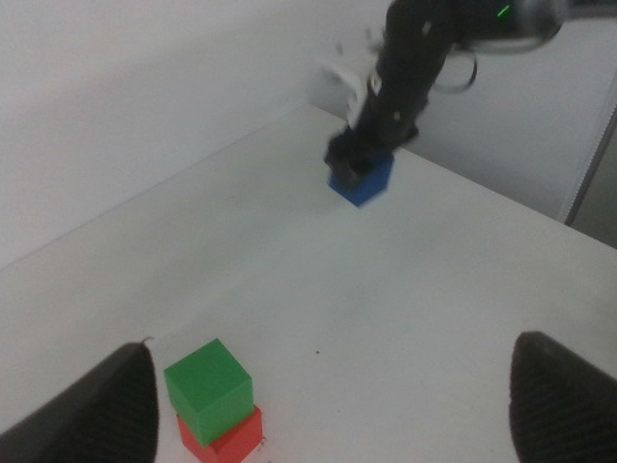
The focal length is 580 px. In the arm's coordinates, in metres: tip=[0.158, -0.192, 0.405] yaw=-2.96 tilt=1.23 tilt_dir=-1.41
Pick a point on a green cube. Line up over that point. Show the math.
Green cube: pixel (206, 378)
Spot straight below the gripper: below the image
Gap right in the image ≈ -0.076 m
Gap up in the image ≈ 0.195 m
Image right, in the arm's axes = (cos(yaw), sin(yaw)) = (cos(-2.96), sin(-2.96)) = (-0.984, -0.181)
Image up, in the arm's axes = (-sin(yaw), cos(yaw)) = (0.181, -0.984)
Move = gap right · image right + gap up · image up = -0.076 · (-0.984, -0.181) + 0.195 · (0.181, -0.984) = (0.110, -0.178) m
New position = tip + move = (0.158, -0.192) + (0.110, -0.178) = (0.268, -0.370) m
Length of the move = √(0.110² + (-0.178)²) = 0.209 m
Lined up to begin with (within 0.02 m)? 0.209 ≥ 0.02, so no
